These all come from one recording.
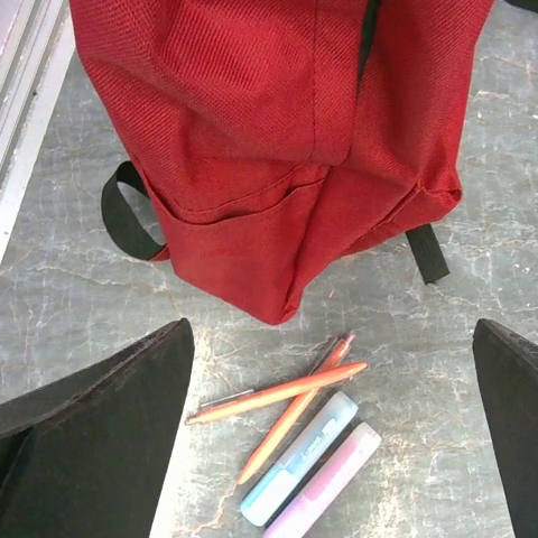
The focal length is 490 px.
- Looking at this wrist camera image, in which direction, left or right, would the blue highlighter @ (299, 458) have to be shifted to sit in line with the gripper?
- right
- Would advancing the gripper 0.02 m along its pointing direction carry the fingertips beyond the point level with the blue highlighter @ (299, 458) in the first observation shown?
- no
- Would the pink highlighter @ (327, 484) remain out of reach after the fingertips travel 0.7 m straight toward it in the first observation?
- no
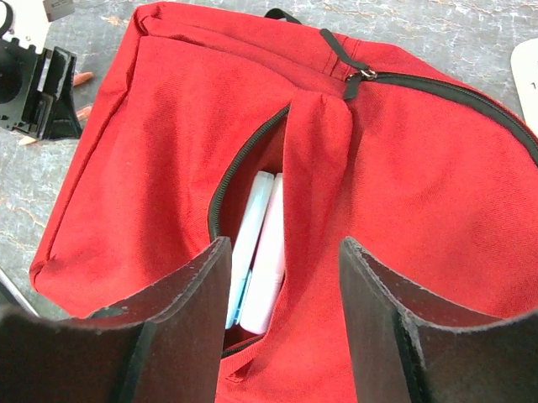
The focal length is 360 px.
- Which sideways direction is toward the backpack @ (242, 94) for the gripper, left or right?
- left
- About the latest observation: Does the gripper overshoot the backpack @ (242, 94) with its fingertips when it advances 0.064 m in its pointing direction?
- no
